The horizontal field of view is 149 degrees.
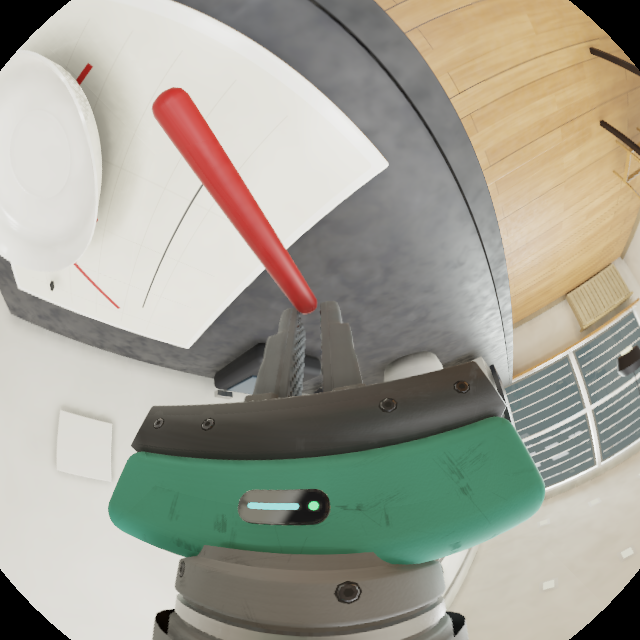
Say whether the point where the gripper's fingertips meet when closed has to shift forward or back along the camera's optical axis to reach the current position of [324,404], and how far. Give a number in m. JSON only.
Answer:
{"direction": "back", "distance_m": 0.091}

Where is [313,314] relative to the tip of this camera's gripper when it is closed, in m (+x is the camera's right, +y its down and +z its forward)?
(-0.008, -0.009, 0.312)

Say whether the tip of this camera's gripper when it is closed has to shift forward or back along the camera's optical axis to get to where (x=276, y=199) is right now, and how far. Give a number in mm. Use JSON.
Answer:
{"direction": "forward", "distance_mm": 81}

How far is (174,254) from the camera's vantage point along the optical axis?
0.269m

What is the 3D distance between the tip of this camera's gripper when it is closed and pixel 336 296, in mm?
276

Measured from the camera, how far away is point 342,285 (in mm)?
399

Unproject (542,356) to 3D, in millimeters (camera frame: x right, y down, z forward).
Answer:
(3527, 579, 2707)

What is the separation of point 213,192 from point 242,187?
1.0 centimetres

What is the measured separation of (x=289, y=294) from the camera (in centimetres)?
12.3

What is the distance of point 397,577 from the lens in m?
0.022

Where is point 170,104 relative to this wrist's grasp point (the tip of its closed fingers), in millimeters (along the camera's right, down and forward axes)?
(-38, -61, -112)

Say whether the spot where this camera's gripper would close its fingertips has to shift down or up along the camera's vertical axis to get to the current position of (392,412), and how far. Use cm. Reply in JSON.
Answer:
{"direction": "down", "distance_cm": 2.4}

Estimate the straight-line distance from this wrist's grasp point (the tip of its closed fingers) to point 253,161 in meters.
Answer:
0.165

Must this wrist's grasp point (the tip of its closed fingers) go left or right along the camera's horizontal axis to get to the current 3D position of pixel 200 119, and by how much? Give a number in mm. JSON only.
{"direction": "left", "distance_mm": 32}

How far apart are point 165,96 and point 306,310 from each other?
0.120 m

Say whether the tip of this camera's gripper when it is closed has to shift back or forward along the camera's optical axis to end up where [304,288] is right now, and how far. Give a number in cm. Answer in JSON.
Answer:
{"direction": "back", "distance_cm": 2.9}

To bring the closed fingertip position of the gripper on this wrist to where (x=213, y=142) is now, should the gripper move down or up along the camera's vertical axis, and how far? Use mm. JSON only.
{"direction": "up", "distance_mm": 55}

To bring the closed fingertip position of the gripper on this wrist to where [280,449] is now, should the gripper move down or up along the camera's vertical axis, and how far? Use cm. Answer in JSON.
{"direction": "down", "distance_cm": 3.2}

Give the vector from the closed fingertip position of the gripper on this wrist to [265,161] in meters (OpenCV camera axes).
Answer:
(-0.047, -0.149, 0.041)
